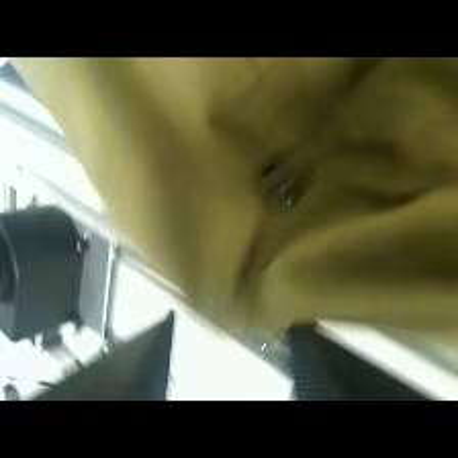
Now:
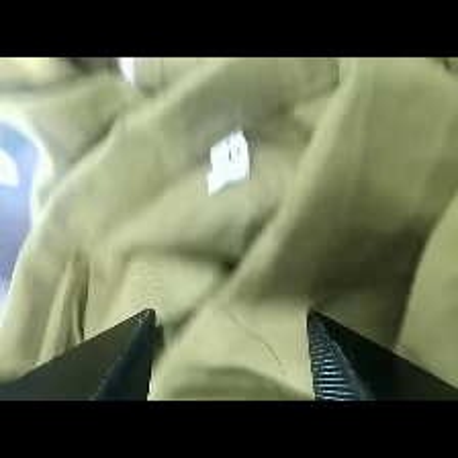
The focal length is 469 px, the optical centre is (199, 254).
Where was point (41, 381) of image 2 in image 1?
on the gripper
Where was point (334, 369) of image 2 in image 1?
on the gripper
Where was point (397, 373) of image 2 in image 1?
on the gripper
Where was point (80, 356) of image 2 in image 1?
on the gripper
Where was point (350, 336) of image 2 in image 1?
on the gripper
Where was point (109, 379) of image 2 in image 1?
on the gripper
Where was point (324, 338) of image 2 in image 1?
on the gripper
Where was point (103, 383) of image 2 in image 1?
on the gripper
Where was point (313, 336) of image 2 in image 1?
on the gripper
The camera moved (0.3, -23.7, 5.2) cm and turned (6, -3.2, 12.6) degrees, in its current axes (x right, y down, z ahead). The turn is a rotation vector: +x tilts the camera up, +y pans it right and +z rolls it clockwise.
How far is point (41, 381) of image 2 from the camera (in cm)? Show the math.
Match in image 1: it moves with the camera, so can't triangulate
Estimated depth ≈ 10.7 cm
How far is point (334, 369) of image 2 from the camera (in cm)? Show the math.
Match in image 1: it moves with the camera, so can't triangulate
Estimated depth ≈ 13.9 cm
